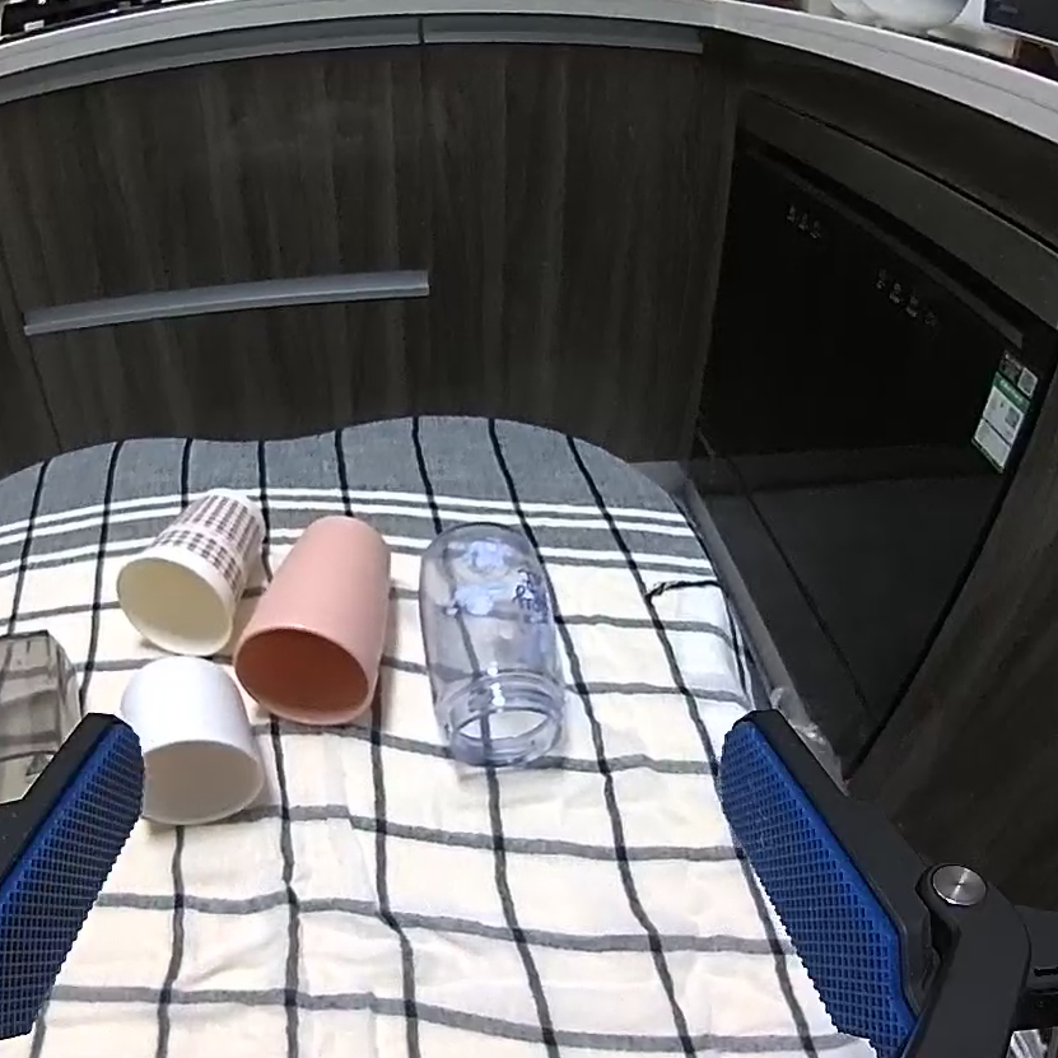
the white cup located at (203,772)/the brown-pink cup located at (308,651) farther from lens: the brown-pink cup
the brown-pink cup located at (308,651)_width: 2.7 inches
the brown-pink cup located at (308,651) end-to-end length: 4.7 inches
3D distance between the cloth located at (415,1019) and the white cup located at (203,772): 5.8 inches
